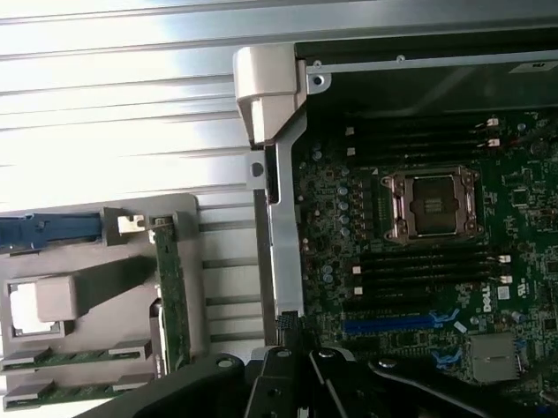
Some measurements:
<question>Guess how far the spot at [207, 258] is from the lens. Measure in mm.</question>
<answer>371 mm</answer>
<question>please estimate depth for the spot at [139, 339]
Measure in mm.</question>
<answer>357 mm</answer>
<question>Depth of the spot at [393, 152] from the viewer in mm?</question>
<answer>355 mm</answer>
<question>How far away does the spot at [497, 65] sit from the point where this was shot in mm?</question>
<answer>238 mm</answer>
